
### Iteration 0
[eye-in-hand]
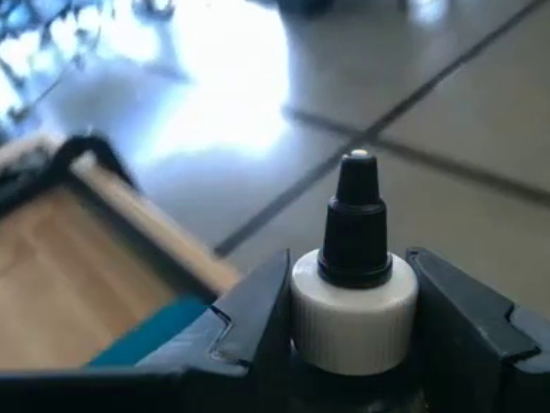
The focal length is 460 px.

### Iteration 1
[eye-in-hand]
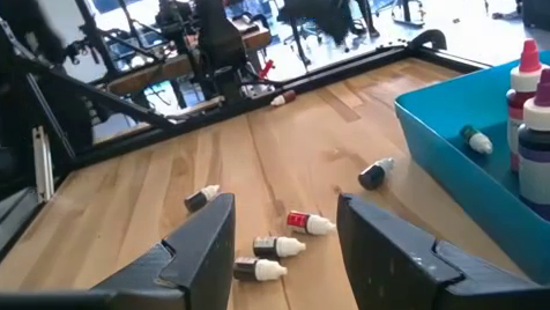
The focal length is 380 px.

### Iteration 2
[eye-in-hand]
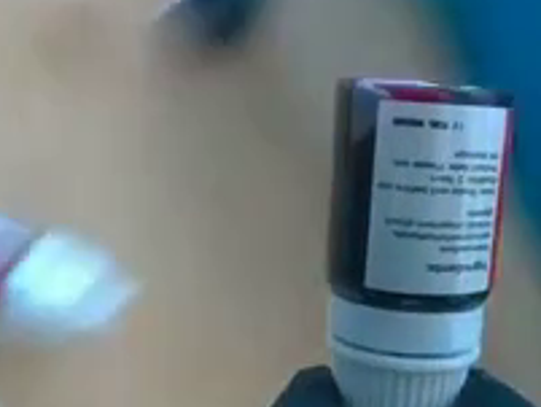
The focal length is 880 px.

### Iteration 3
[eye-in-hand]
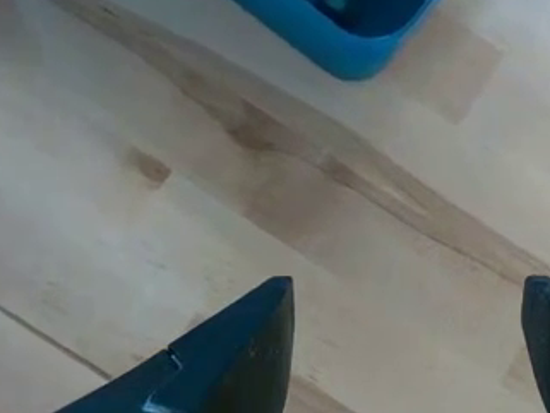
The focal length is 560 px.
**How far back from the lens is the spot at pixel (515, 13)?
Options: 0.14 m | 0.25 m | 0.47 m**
0.25 m

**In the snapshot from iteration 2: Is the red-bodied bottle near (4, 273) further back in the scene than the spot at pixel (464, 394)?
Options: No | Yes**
Yes

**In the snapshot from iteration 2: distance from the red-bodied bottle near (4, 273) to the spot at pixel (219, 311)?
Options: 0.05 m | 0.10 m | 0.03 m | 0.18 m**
0.05 m

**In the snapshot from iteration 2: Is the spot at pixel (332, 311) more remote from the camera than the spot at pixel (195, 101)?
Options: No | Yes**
No

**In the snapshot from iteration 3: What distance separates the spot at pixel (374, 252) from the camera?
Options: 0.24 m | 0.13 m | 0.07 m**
0.24 m

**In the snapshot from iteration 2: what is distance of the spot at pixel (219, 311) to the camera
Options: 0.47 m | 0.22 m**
0.22 m

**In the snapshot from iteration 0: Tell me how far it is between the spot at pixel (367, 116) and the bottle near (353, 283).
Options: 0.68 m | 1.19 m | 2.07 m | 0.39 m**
2.07 m

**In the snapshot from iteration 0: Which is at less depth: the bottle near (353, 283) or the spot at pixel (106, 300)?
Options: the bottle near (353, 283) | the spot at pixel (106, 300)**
the bottle near (353, 283)

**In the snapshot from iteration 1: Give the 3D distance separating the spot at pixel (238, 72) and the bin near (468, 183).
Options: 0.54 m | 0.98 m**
0.54 m

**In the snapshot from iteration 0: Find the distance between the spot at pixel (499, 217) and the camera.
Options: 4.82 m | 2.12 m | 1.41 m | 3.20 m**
1.41 m

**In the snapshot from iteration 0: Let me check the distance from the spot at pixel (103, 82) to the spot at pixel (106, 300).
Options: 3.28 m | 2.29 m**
3.28 m

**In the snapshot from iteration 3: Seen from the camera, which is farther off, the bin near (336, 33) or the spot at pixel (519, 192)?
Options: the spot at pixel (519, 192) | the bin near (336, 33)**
the spot at pixel (519, 192)

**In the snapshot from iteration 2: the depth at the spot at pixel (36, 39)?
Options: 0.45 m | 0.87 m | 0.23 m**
0.23 m

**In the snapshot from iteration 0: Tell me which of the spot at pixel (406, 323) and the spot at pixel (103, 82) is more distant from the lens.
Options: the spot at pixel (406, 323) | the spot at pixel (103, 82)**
the spot at pixel (103, 82)

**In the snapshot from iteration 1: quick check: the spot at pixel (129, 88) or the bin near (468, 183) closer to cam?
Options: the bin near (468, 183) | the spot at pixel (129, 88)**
the bin near (468, 183)

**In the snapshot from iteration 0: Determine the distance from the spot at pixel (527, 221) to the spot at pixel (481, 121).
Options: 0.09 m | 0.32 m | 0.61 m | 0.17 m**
0.61 m

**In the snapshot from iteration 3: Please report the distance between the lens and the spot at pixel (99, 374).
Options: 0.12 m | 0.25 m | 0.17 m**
0.25 m

